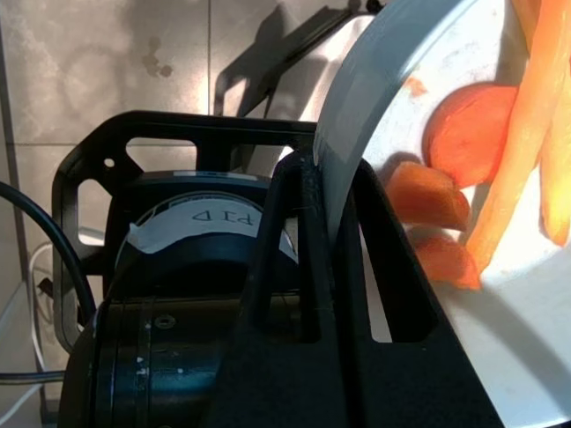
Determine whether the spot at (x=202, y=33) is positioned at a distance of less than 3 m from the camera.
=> yes
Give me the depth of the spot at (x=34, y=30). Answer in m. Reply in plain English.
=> Roughly 0.984 m from the viewpoint.
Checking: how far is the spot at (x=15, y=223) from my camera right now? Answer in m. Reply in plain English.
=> It's roughly 1.045 m from the lens.
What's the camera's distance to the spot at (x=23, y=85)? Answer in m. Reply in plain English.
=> 1.015 m, roughly.
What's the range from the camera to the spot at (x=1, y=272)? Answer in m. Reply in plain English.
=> Depth: 0.967 m.
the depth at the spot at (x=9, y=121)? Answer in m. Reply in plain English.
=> The spot at (x=9, y=121) sits about 1.030 m away.
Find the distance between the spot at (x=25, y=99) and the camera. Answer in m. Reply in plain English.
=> That's 1.024 m.
